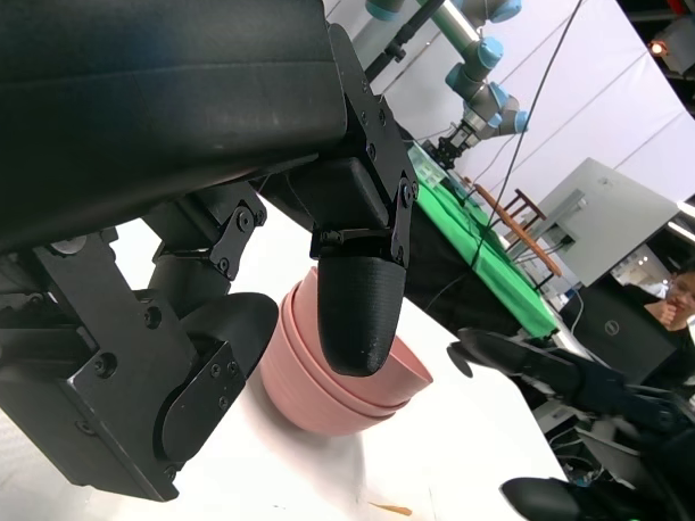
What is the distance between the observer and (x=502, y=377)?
79.9 centimetres

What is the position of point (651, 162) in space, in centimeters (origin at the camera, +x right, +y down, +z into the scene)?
(157.1, -51.0, 227.9)

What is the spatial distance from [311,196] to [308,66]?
5.1 centimetres

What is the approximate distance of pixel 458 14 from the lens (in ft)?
4.184

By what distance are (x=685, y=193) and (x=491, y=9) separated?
161.1 cm

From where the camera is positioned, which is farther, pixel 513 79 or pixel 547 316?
pixel 513 79

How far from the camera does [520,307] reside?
3.797 ft

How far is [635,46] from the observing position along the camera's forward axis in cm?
202.5

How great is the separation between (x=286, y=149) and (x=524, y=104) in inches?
93.05

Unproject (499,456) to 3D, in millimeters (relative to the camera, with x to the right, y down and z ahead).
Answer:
(185, 238, 542)

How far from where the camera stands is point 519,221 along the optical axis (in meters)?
1.694

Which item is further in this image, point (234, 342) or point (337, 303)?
point (337, 303)

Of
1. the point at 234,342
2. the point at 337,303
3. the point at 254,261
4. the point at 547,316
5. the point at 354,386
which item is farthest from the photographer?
the point at 547,316

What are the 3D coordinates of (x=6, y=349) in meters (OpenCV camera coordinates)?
(-0.064, 0.017, 0.084)

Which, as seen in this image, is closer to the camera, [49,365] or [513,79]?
[49,365]

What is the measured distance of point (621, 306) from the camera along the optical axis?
152.6 cm

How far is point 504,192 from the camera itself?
2.316 m

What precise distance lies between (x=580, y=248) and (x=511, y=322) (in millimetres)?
600

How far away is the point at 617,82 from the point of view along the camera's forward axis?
6.895 feet

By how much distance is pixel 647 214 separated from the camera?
143.0 centimetres

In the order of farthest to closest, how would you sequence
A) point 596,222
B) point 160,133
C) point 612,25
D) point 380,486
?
point 612,25 → point 596,222 → point 380,486 → point 160,133

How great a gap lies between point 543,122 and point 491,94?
3.421 feet

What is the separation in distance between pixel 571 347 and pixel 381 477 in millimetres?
1193
